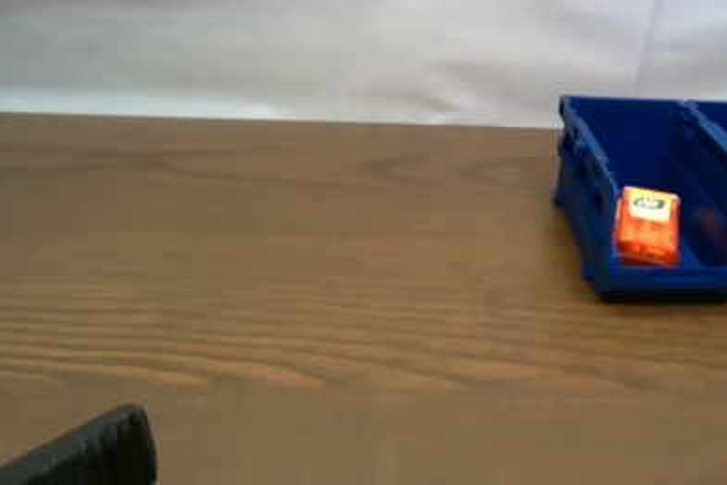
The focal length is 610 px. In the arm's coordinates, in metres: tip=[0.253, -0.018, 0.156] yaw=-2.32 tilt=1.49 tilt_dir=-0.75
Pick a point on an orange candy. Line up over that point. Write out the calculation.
Orange candy: pixel (645, 211)
Spot straight below the gripper: below the picture
Error right in the picture ≈ 0.126 m
Error up in the picture ≈ 0.286 m
Picture right, in the arm's axes = (cos(yaw), sin(yaw)) = (cos(-2.32), sin(-2.32)) = (-0.681, -0.732)
Picture up, in the arm's axes = (-sin(yaw), cos(yaw)) = (0.732, -0.681)
Move = error right · picture right + error up · picture up = 0.126 · (-0.681, -0.732) + 0.286 · (0.732, -0.681) = (0.124, -0.287) m
New position = tip + move = (0.253, -0.018) + (0.124, -0.287) = (0.377, -0.305) m
Length of the move = √(0.124² + (-0.287)²) = 0.313 m
Lined up already (within 0.02 m)? 0.313 ≥ 0.02, so no
